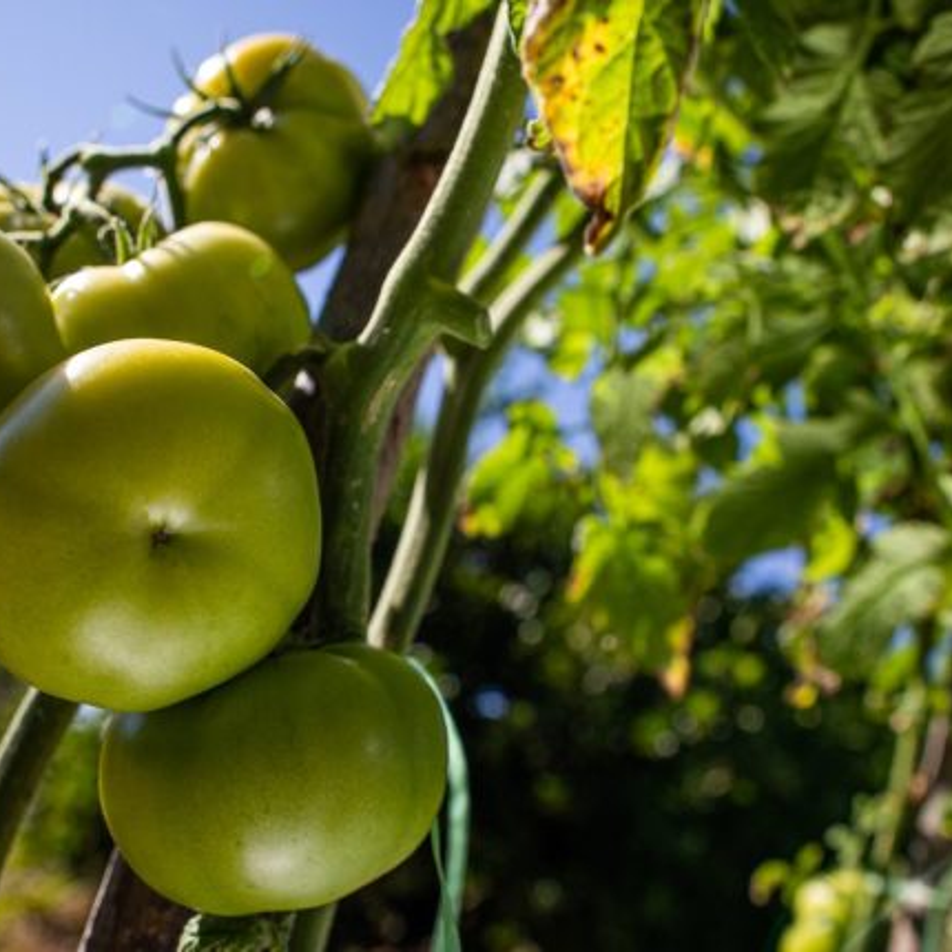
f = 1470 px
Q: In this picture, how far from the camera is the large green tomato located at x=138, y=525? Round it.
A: Its depth is about 28cm.
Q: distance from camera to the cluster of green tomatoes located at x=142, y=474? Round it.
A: Estimated at 28cm.
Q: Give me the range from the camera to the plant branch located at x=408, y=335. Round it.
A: Its depth is about 31cm.
